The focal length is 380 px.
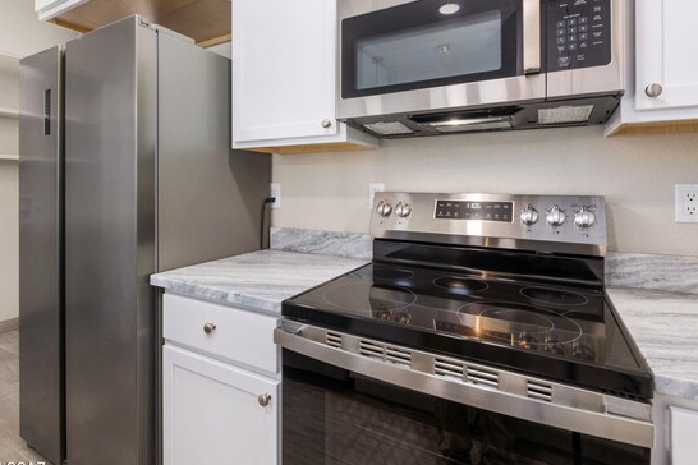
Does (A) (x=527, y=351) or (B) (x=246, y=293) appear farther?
(B) (x=246, y=293)

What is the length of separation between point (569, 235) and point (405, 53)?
0.78m

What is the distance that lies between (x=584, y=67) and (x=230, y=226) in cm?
142

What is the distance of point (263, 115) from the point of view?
1522mm

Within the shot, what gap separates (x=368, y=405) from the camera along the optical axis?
0.93 metres

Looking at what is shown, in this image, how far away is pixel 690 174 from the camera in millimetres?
1173

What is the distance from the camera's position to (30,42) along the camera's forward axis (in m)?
2.97

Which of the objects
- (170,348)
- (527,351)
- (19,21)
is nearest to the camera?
(527,351)

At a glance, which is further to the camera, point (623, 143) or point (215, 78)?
point (215, 78)

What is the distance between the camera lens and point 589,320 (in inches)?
37.4

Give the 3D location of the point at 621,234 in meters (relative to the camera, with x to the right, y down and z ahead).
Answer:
(0.89, 0.00, 1.27)

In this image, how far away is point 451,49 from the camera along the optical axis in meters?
1.14

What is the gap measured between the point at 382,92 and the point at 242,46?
697 millimetres

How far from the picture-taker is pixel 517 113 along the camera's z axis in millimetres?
1188

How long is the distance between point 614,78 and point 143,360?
167 cm

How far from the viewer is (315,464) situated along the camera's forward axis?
3.39 ft

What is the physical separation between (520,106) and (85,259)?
5.38 ft

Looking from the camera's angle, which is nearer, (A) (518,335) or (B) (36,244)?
(A) (518,335)

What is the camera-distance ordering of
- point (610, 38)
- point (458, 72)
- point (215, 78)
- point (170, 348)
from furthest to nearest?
point (215, 78), point (170, 348), point (458, 72), point (610, 38)

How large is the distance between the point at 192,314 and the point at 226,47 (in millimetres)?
1632

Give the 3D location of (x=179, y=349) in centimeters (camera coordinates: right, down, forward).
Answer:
(-59, 40, 133)

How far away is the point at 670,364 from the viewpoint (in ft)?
2.32

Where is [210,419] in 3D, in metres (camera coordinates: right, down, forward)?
(-0.45, 0.60, 1.25)
